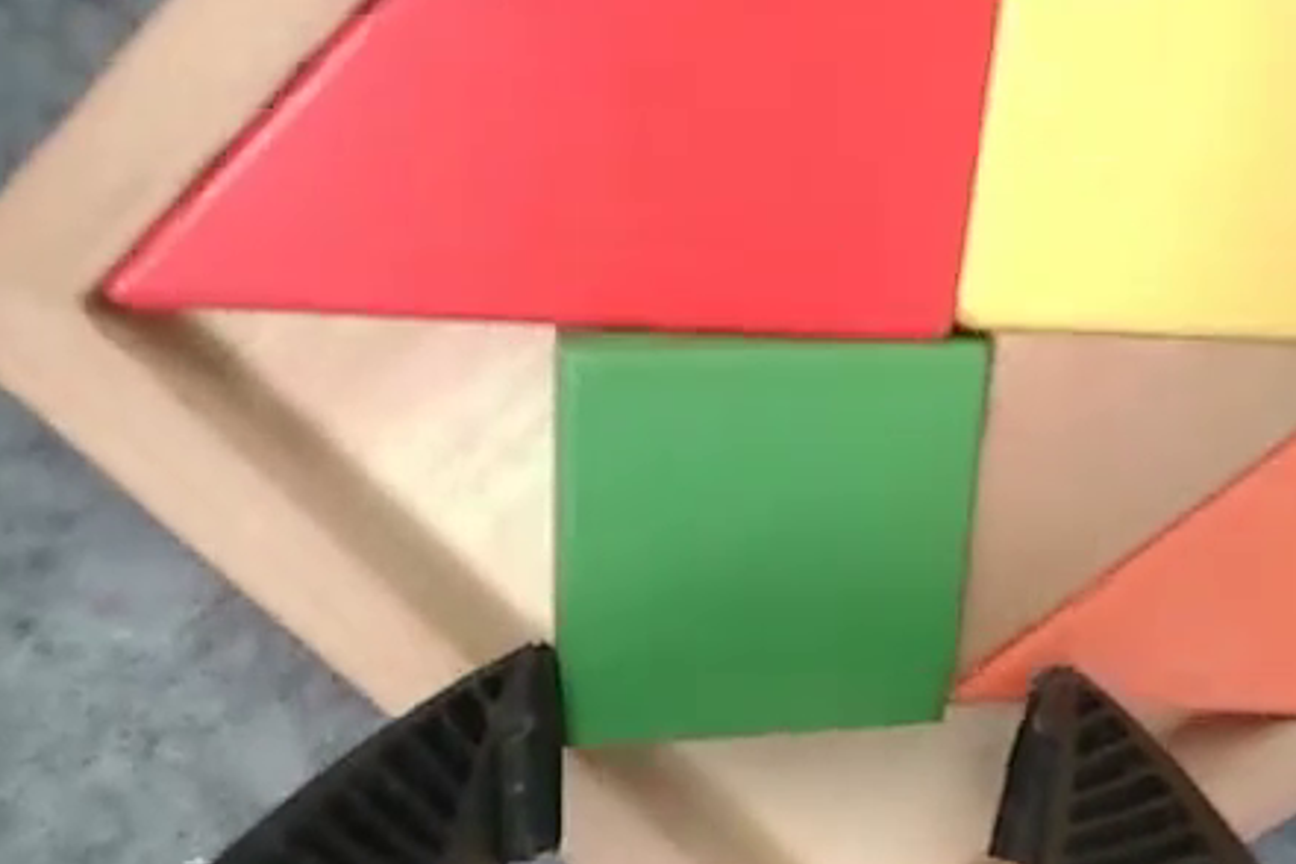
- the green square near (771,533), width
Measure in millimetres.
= 37
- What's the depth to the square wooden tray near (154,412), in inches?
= 4.6
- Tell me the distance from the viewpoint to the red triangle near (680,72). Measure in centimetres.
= 10.3
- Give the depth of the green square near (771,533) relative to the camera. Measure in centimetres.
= 11.8
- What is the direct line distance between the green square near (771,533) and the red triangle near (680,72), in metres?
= 0.040
